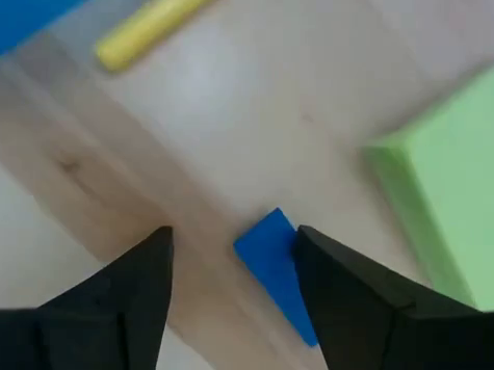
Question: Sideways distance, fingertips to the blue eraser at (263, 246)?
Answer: 0.9 centimetres to the right

